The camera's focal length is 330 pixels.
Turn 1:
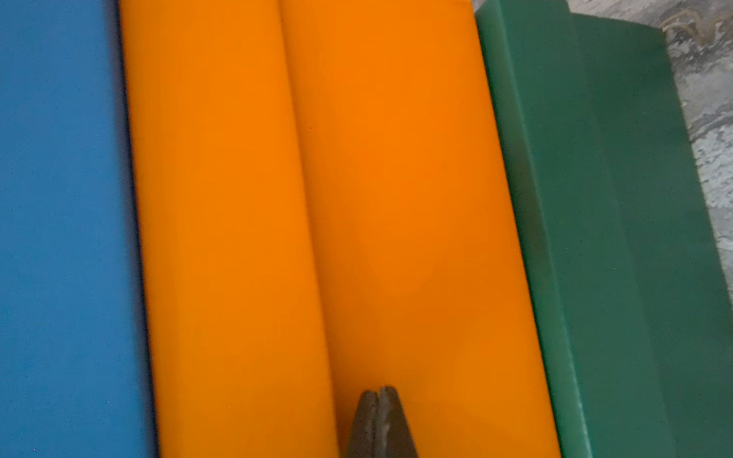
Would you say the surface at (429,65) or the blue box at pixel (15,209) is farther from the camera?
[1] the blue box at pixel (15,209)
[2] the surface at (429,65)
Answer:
[2]
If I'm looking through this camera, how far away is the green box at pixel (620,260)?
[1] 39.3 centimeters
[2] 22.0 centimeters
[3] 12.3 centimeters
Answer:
[3]
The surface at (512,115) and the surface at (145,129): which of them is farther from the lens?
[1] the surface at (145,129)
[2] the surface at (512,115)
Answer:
[2]
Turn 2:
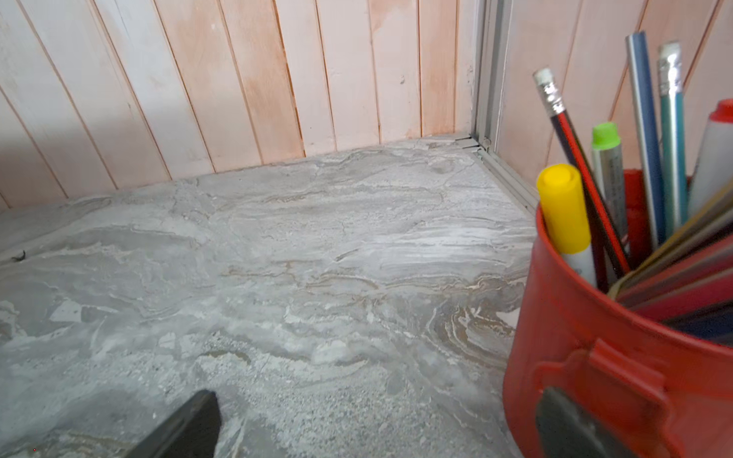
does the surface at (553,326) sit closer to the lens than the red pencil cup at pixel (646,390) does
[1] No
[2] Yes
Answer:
[1]
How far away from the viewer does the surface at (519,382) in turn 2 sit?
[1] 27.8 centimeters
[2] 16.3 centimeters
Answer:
[2]
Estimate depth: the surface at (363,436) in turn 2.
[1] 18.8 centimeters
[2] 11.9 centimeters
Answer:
[1]
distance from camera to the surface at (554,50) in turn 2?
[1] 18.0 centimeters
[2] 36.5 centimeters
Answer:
[2]
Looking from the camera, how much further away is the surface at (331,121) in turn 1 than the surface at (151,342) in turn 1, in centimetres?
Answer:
2.4 centimeters
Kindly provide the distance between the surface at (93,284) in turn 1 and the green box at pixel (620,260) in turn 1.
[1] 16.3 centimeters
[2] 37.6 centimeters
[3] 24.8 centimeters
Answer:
[1]
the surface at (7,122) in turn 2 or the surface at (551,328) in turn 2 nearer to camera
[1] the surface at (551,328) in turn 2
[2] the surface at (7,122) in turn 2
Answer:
[1]
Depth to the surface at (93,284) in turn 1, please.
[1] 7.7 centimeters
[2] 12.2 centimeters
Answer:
[1]
